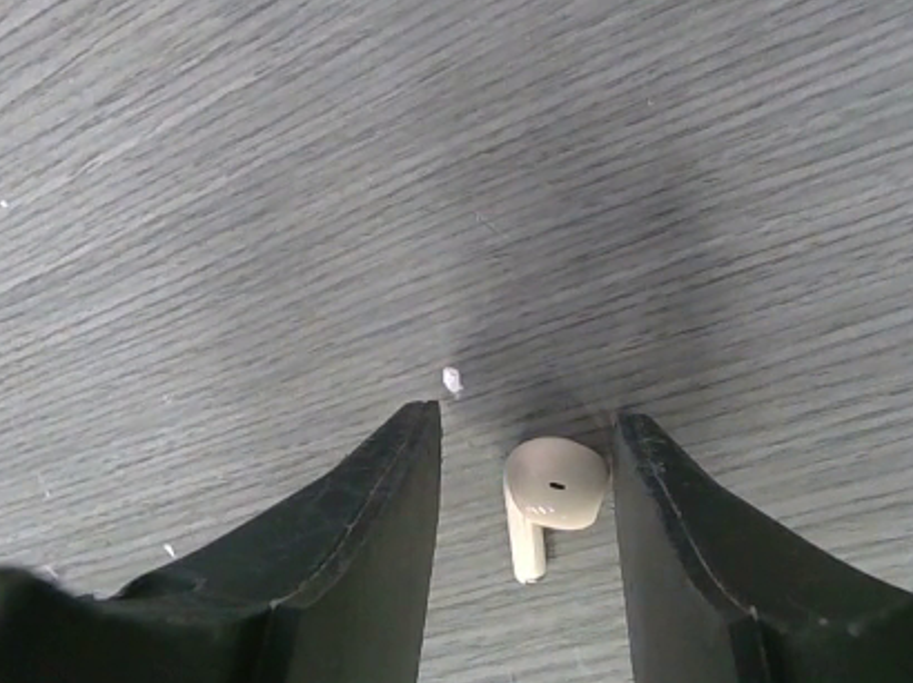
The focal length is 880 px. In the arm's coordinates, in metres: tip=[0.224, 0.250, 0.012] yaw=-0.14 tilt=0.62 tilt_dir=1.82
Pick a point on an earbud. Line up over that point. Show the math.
Earbud: at (555, 477)
Where the gripper would land: (535, 428)
Offset right in the picture ≈ 0.005 m
Offset up in the picture ≈ -0.007 m
Picture right, in the arm's axes = (cos(yaw), sin(yaw)) = (cos(-0.14), sin(-0.14)) = (0.990, -0.140)
Picture up, in the arm's axes = (-sin(yaw), cos(yaw)) = (0.140, 0.990)
Move = offset right × picture right + offset up × picture up = 0.005 × (0.990, -0.140) + (-0.007) × (0.140, 0.990) = (0.004, -0.008) m
New position = tip + move = (0.224, 0.250) + (0.004, -0.008) = (0.228, 0.242) m
Distance to move = √(0.004² + (-0.008)²) = 0.009 m
Lined up before moving (within 0.02 m)? 0.009 < 0.02, so yes
